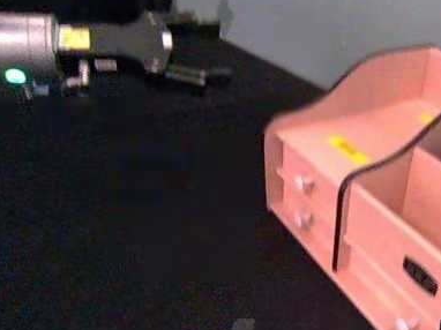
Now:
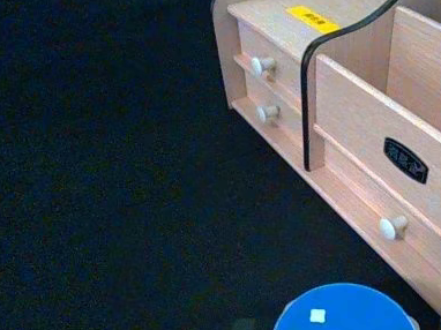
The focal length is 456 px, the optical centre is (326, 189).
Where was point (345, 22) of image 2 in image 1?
[373, 154]
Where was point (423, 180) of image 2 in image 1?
[433, 293]
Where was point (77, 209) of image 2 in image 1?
[141, 291]
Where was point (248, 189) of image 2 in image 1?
[284, 283]
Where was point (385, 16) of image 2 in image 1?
[405, 156]
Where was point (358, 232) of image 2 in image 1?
[376, 327]
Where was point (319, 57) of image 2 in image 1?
[353, 185]
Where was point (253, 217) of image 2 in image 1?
[288, 308]
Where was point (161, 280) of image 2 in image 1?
out of view
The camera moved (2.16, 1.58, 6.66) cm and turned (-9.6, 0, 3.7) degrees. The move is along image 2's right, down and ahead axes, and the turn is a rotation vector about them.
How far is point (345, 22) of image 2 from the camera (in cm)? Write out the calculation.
Same point in image 1: (373, 154)
Lens distortion: small
With the camera's turn undone = (373, 154) rotated by (9.6, 0, -3.7) degrees = (369, 72)
Shift in y = 72 - 22 = 50 px
Pixels from centre = 72 - 189 = -117 px
Depth = (focal length * move down - pixels from centre * move ahead) / shift = (456 * 1.58 - (-117) * 6.66) / 50 = (720.48 - (-779.22)) / 50 = 1499.7 / 50 = 30.0 cm
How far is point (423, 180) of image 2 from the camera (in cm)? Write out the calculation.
Same point in image 1: (433, 293)
Lens distortion: small
With the camera's turn undone = (433, 293) rotated by (9.6, 0, -3.7) degrees = (435, 208)
Shift in y = 208 - 180 = 28 px
Pixels from centre = 208 - 189 = 19 px
Depth = (focal length * move down - pixels from centre * move ahead) / shift = (456 * 1.58 - 19 * 6.66) / 28 = (720.48 - 126.54) / 28 = 593.94 / 28 = 21.2 cm
